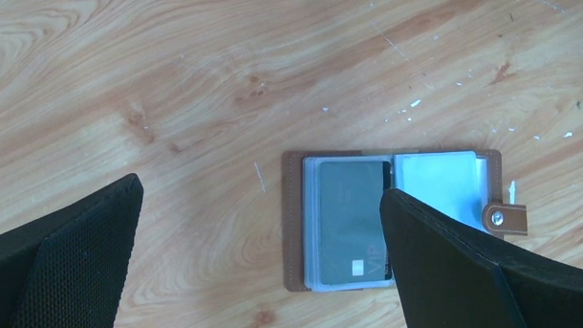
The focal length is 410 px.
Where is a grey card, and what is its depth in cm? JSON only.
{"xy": [352, 180], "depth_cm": 29.4}
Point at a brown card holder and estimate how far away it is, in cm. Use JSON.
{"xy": [504, 215], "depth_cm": 28.2}
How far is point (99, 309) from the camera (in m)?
0.112
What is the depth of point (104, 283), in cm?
11.5
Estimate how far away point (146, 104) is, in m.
0.308
